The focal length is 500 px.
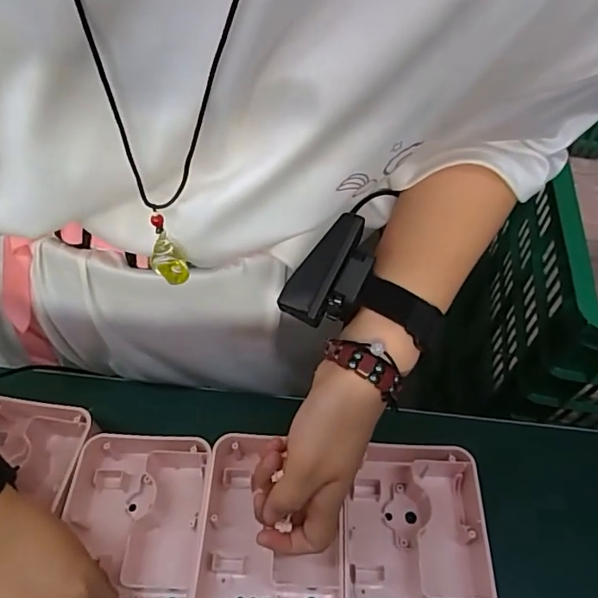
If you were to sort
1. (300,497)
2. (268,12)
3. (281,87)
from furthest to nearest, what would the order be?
(300,497) → (281,87) → (268,12)

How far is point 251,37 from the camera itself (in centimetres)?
16.8

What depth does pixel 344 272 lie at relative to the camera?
0.293 metres

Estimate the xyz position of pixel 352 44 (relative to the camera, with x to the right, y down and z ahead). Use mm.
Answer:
(18, -88, 172)

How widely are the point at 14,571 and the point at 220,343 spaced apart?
0.600 feet

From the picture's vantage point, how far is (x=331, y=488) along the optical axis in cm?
27.5

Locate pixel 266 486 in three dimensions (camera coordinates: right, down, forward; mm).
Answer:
(-20, 114, 306)

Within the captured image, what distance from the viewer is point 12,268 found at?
13.96 inches

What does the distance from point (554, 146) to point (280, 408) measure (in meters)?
0.293

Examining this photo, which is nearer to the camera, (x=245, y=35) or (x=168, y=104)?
(x=245, y=35)

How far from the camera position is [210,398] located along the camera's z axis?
0.462 metres

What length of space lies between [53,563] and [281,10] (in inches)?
11.99

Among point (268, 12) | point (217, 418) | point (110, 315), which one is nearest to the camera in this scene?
point (268, 12)

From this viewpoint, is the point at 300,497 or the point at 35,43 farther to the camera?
the point at 300,497

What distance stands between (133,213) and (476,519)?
308 mm

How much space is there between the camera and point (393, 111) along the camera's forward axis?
196mm

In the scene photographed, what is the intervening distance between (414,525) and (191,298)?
0.239 metres

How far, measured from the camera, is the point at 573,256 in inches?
17.36

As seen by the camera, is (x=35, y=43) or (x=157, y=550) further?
(x=157, y=550)

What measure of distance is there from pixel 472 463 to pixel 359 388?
15.6 cm

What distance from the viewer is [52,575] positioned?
28.4cm

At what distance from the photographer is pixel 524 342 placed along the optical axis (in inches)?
22.48

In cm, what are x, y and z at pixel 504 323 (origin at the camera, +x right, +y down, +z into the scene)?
(27.0, 3.2, 65.6)
